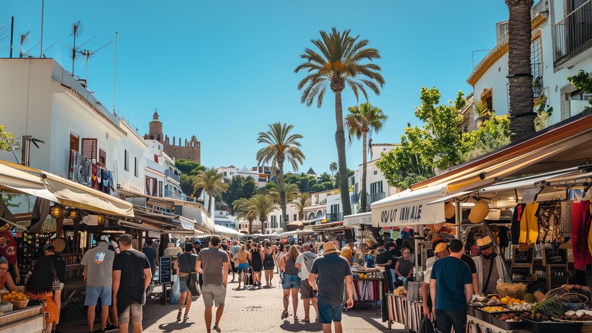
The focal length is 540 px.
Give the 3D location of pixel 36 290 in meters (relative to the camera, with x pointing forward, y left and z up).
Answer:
(8.53, 4.10, -1.96)

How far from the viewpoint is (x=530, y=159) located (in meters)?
5.24

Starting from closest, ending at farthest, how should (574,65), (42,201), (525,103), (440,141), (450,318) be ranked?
(450,318) < (42,201) < (525,103) < (574,65) < (440,141)

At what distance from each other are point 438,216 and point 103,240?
20.4ft

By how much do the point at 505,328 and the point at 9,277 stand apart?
705 cm

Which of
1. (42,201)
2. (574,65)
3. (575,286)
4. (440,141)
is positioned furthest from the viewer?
(440,141)

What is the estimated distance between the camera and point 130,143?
105 feet

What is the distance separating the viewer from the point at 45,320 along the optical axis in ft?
27.9

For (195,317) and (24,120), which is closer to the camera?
(195,317)

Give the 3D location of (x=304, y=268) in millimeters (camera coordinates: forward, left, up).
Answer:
(11891, -179, -2247)

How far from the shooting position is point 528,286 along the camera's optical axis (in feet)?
32.4

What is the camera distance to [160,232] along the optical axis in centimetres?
1837

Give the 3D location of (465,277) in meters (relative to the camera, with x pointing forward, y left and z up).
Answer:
(7.04, -2.21, -1.44)

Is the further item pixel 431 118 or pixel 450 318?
pixel 431 118

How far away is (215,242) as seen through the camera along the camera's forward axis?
1040cm

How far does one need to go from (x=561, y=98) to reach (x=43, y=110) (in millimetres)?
17825

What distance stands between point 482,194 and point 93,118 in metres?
18.7

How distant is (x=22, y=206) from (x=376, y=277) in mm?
12581

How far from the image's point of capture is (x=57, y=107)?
1956 cm

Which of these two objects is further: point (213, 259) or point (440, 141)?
point (440, 141)

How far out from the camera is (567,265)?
995 centimetres

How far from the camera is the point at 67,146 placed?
20.6m

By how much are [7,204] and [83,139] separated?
20.0ft
